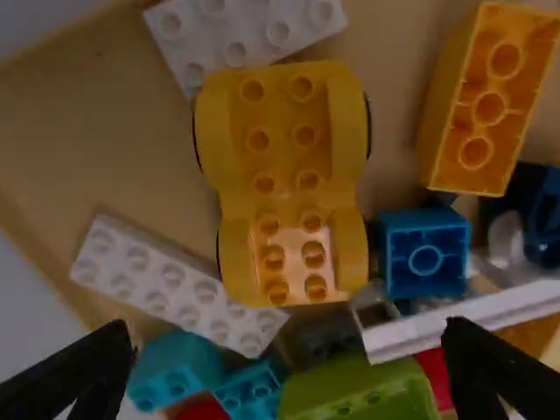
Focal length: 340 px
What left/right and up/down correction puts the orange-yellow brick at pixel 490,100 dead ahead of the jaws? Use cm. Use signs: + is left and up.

[-7.5, 5.5]

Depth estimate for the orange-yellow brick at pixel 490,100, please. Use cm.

12.6

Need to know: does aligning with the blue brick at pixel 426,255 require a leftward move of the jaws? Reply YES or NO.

NO

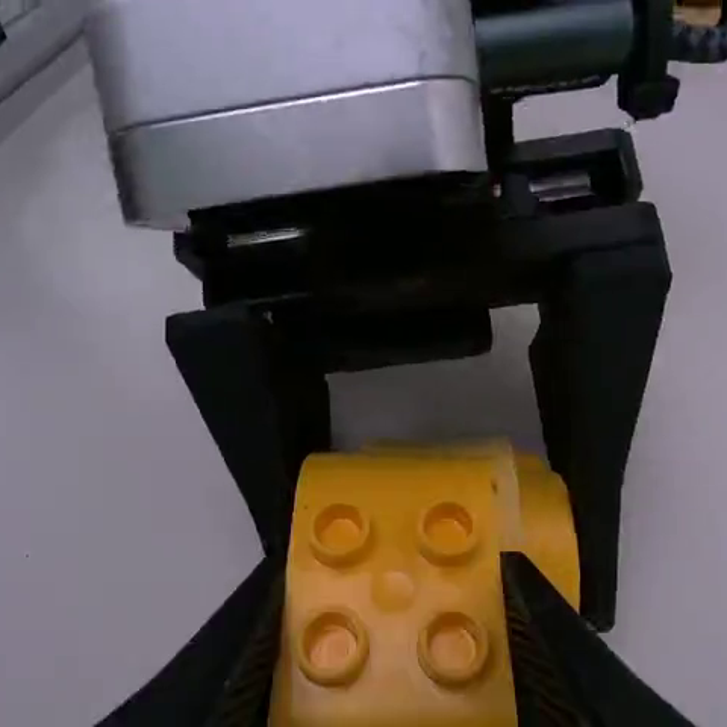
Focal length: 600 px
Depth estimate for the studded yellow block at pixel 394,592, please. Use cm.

8.5

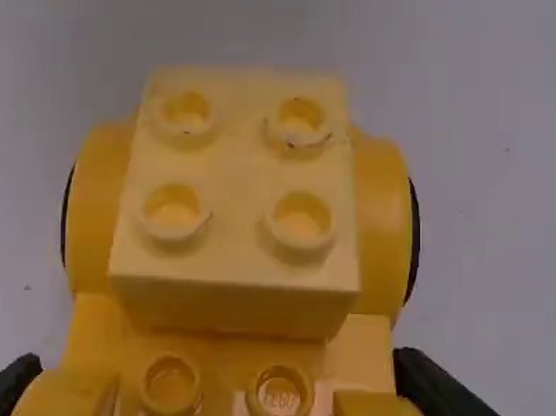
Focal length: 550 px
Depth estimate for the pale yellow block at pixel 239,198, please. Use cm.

7.6

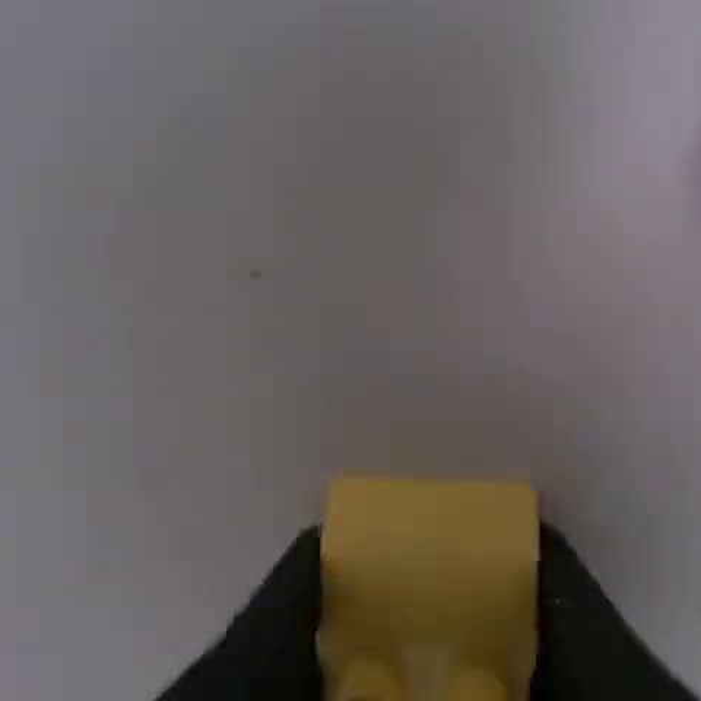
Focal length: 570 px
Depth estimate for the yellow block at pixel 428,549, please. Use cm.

7.8

